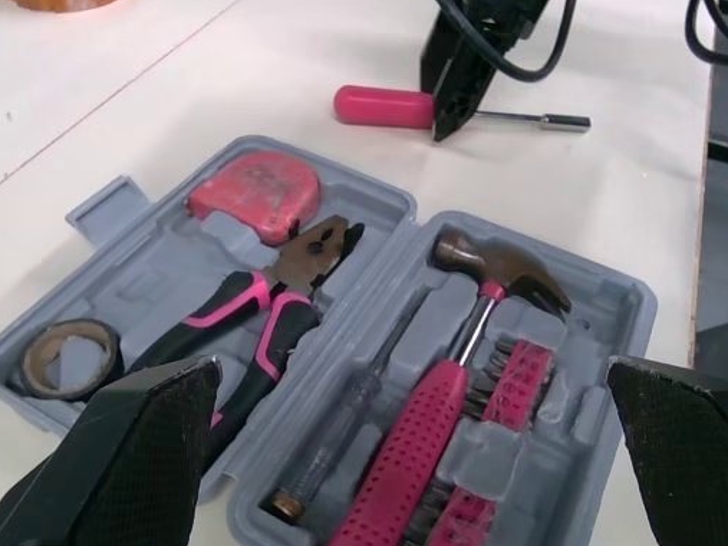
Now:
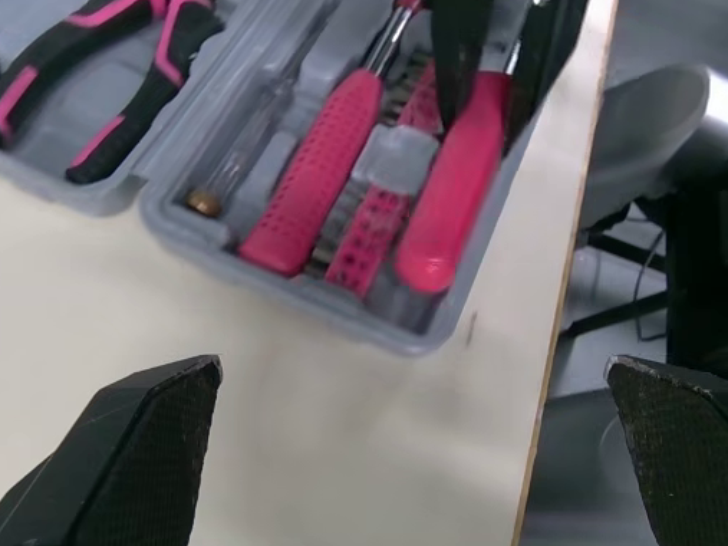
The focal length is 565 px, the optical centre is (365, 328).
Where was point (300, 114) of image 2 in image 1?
[388, 399]
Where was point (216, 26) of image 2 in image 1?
[313, 320]
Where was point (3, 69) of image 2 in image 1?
[125, 364]
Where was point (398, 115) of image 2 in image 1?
[484, 407]
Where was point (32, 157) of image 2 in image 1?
hidden
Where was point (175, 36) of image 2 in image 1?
[276, 334]
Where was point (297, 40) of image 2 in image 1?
[387, 332]
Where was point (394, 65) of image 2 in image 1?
[478, 353]
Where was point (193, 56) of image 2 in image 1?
[290, 351]
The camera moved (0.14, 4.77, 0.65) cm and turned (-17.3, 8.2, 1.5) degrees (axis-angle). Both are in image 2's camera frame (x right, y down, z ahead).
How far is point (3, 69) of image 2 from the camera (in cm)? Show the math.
Match in image 1: (125, 364)
Lens distortion: small
Without the rotation = (125, 364) rotated by (17.3, -8.2, -1.5) degrees = (13, 195)
Disparity in y = 195 - 69 = 126 px
Pixels from centre = 195 - 328 = -133 px
Depth = (focal length · move down - pixels from centre · move ahead) / disparity = (565 · 4.77 - (-133) · 0.65) / 126 = (2695.05 - (-86.45)) / 126 = 2781.5 / 126 = 22.1 cm
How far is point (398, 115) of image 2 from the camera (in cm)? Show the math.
Match in image 1: (484, 407)
Lens distortion: small
Without the rotation = (484, 407) rotated by (17.3, -8.2, -1.5) degrees = (401, 233)
Disparity in y = 233 - 115 = 118 px
Pixels from centre = 233 - 328 = -95 px
Depth = (focal length · move down - pixels from centre · move ahead) / disparity = (565 · 4.77 - (-95) · 0.65) / 118 = (2695.05 - (-61.75)) / 118 = 2756.8 / 118 = 23.4 cm
